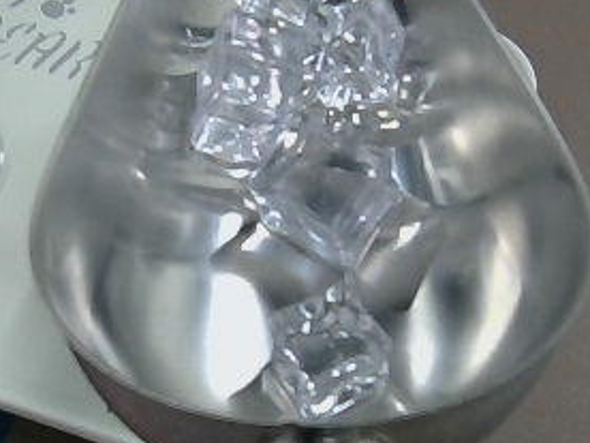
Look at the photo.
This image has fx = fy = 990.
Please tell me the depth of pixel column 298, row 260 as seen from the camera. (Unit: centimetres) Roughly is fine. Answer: approximately 19 cm
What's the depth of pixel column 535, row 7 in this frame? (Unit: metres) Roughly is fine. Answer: approximately 0.45 m
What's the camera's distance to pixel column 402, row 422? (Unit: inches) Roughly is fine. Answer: approximately 6 in
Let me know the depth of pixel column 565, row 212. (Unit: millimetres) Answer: approximately 187 mm
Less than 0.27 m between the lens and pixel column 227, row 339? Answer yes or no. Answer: yes
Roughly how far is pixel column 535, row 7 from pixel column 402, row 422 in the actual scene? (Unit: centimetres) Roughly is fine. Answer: approximately 34 cm
